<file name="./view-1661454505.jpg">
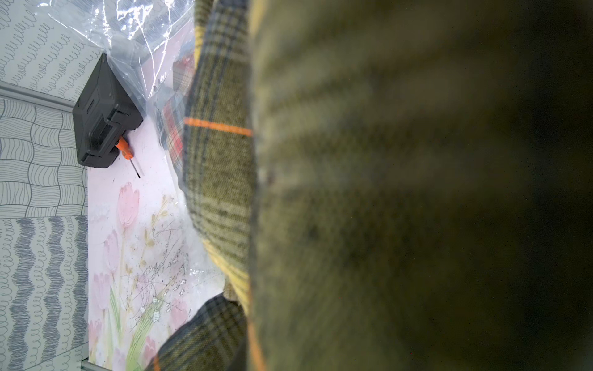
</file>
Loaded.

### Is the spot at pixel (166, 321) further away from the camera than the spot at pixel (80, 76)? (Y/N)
N

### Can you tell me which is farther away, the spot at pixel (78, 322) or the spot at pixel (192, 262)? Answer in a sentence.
The spot at pixel (78, 322), it's more distant.

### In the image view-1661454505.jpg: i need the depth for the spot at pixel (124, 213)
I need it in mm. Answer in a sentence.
It's roughly 536 mm from the lens.

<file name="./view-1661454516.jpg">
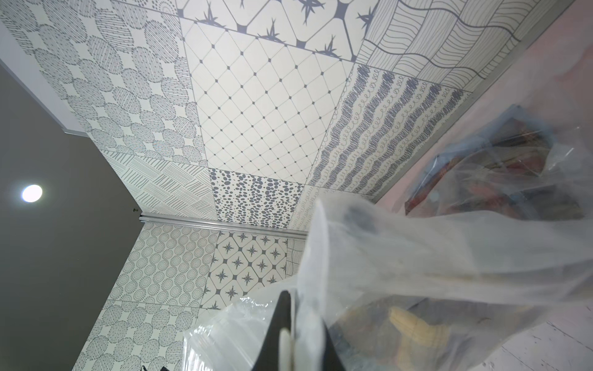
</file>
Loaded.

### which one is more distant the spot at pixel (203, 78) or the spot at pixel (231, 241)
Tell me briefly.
The spot at pixel (231, 241), I'd say.

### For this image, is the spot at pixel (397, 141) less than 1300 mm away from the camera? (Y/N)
Y

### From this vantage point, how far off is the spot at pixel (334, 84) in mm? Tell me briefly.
Somewhere near 450 mm.

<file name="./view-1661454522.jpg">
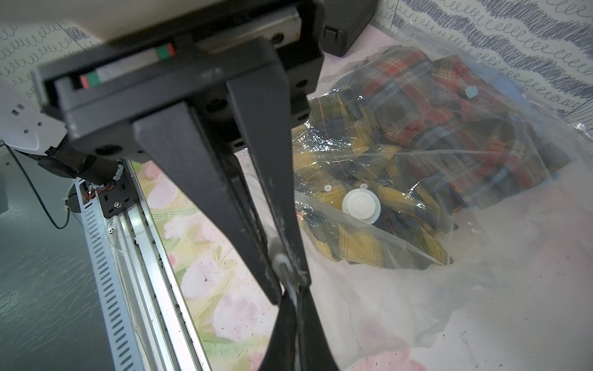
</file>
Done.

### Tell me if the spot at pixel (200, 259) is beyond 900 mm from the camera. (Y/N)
N

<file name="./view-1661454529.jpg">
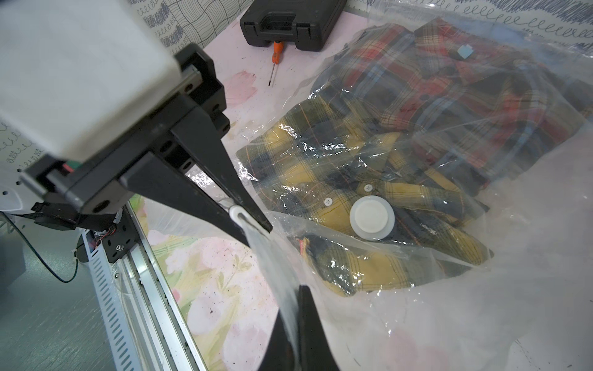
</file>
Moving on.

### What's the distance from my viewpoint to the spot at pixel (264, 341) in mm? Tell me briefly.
Maybe 309 mm.

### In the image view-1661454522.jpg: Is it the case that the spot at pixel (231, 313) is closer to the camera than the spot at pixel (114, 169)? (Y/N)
Y

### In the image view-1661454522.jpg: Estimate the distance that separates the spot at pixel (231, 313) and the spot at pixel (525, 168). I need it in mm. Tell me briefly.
Best guess: 503 mm.

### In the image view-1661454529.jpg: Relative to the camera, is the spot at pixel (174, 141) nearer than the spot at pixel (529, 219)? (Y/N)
Y

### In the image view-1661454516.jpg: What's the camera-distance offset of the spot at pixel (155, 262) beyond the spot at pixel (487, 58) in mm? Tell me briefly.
Something like 477 mm.

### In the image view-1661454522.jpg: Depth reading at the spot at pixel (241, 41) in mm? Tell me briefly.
Estimated at 72 mm.

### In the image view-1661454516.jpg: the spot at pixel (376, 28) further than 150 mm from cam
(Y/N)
Y

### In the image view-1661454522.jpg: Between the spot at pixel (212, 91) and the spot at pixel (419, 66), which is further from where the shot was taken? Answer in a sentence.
The spot at pixel (419, 66) is further away.

